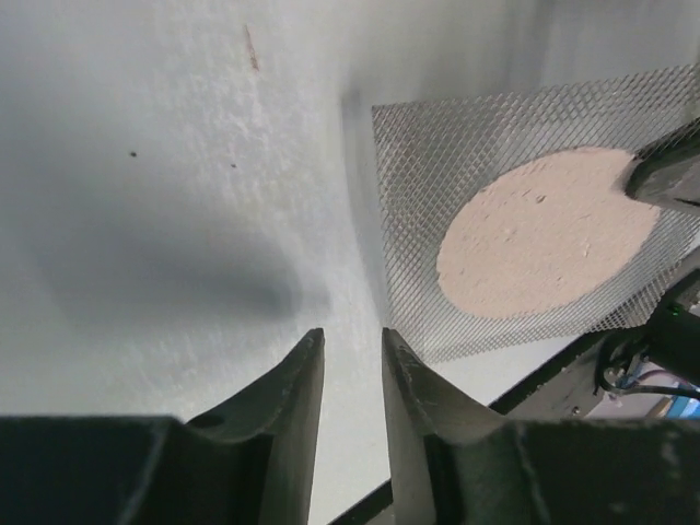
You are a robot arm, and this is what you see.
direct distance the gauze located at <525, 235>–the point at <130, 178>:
13 cm
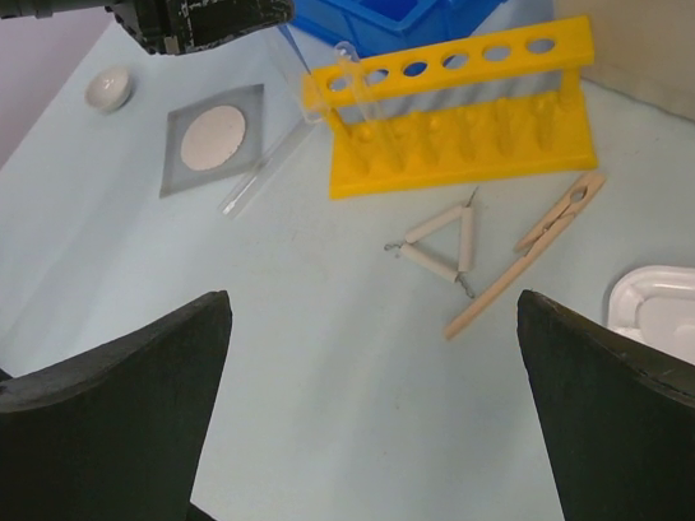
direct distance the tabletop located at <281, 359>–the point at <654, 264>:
30 cm
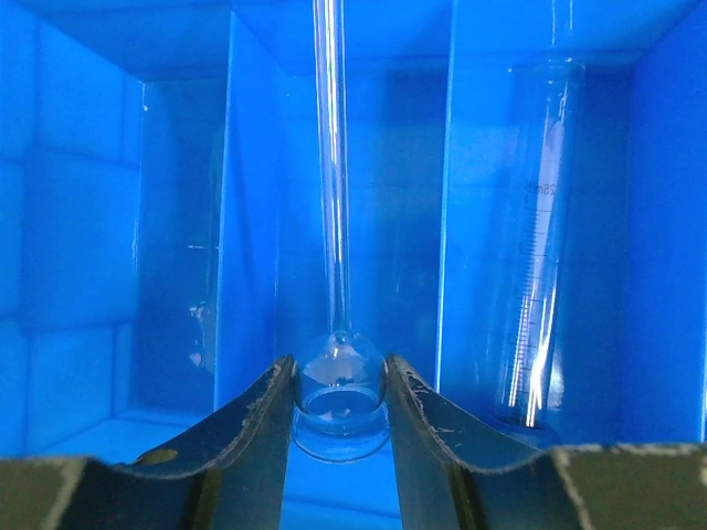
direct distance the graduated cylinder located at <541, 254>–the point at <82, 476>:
19 cm
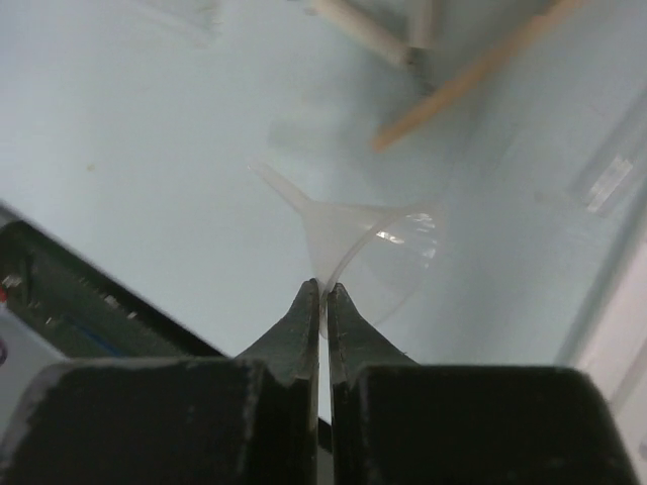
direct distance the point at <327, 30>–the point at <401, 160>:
8 cm
